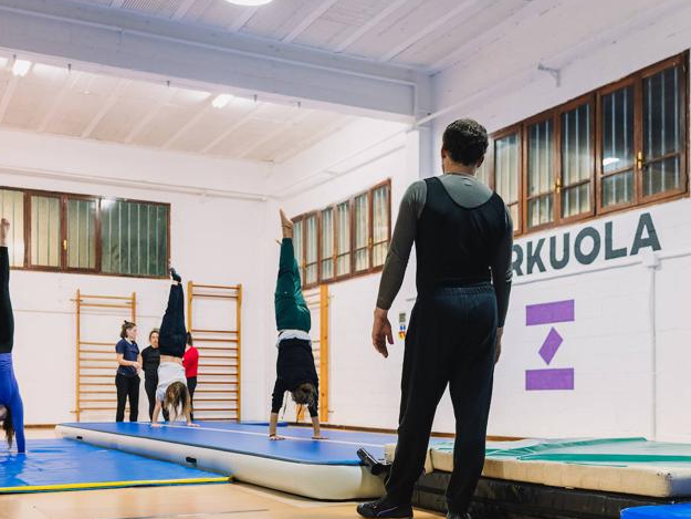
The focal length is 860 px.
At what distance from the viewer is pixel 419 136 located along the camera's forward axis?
1005cm

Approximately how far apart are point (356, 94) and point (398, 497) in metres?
7.11

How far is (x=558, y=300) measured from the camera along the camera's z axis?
798cm

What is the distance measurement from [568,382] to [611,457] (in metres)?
4.78

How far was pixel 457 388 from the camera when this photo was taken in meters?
3.13

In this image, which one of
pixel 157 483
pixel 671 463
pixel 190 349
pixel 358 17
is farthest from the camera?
pixel 190 349

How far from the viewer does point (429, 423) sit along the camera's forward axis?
10.2ft

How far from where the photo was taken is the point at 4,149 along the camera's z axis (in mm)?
12562

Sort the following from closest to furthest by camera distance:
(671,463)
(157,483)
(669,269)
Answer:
(671,463) → (157,483) → (669,269)

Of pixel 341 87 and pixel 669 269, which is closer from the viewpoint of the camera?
pixel 669 269

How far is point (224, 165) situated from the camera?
560 inches

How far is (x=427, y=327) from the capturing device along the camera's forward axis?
3.10 m

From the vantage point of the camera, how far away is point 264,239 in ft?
47.9

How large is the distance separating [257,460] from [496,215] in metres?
1.98

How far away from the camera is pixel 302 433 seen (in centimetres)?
713

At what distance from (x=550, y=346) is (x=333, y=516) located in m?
5.11

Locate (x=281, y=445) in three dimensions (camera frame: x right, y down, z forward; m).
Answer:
(-0.38, 1.10, 5.10)

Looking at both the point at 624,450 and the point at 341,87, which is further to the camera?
the point at 341,87

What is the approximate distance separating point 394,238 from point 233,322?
11.3 metres

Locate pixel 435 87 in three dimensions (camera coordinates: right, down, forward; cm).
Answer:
(106, -202, 1019)

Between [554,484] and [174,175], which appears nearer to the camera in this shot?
[554,484]

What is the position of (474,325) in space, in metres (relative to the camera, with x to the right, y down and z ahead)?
(0.46, 0.24, 3.08)

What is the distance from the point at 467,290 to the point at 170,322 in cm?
566
